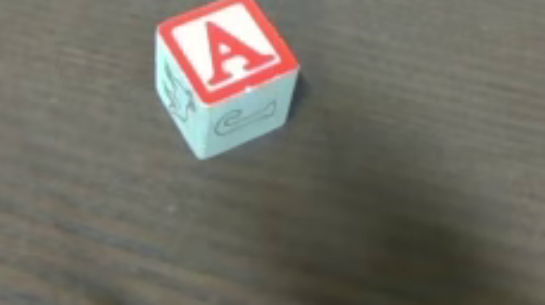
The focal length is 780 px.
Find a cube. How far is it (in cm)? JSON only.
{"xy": [224, 63], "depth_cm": 20.6}
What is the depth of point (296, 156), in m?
0.227
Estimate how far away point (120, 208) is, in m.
0.215
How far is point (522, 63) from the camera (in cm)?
25.2
